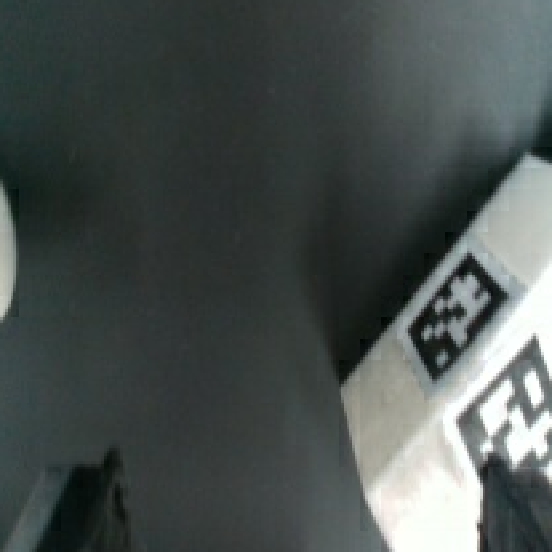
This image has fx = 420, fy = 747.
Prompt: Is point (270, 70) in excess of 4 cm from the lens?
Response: yes

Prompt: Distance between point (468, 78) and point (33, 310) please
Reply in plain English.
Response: It comes to 12.0 cm.

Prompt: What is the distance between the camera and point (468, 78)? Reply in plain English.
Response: 10.8 cm, roughly.

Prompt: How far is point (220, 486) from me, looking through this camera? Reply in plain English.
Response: 12.6 cm from the camera.

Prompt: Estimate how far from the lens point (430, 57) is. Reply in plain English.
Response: 10.7 cm, roughly.

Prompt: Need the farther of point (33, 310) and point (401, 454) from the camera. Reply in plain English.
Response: I'd go with point (33, 310).

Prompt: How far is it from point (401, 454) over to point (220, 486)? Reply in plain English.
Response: Around 5.7 cm.

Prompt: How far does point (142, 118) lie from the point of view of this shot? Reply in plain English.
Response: Estimated at 10.6 cm.

